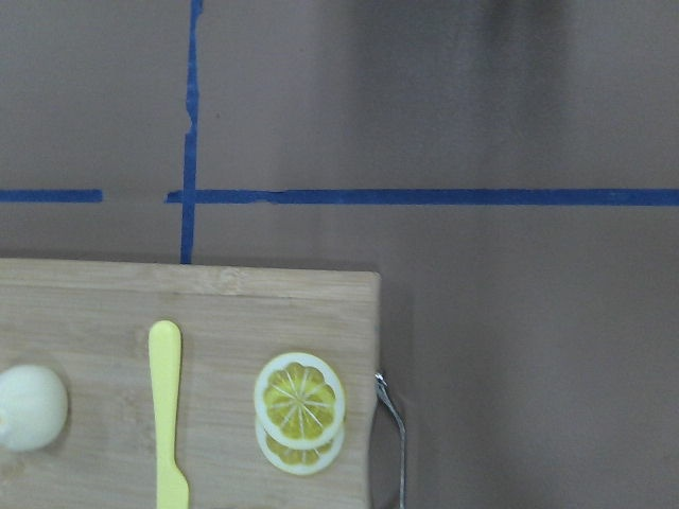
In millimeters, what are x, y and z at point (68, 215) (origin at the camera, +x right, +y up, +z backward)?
(-207, 28, -372)

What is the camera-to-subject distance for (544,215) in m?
0.298

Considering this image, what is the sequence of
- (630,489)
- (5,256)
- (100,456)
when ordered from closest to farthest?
(630,489) < (100,456) < (5,256)

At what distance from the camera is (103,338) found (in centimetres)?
34.4

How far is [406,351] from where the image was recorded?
12.37 inches

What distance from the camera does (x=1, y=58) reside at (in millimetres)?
389

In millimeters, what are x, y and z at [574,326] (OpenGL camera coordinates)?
(140, -44, -294)

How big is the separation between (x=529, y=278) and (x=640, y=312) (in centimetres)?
6.4

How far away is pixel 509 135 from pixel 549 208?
0.168 feet

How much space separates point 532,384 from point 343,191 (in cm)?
16.9

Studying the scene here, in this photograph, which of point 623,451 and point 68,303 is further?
point 68,303

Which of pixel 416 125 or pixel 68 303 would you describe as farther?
pixel 68 303

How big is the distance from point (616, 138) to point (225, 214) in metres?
0.253

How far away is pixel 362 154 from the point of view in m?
0.323

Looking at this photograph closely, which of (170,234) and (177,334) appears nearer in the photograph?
(177,334)

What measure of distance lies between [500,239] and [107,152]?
287mm

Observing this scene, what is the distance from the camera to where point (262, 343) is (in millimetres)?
317

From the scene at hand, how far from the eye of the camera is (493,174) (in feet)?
1.001

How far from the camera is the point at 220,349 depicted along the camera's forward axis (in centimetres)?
32.3

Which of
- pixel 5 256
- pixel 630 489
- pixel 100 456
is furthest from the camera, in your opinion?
pixel 5 256

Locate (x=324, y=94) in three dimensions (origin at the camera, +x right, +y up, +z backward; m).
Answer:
(-0.011, 0.106, -0.330)

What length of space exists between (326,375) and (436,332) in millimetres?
75

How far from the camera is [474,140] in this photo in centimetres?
30.8
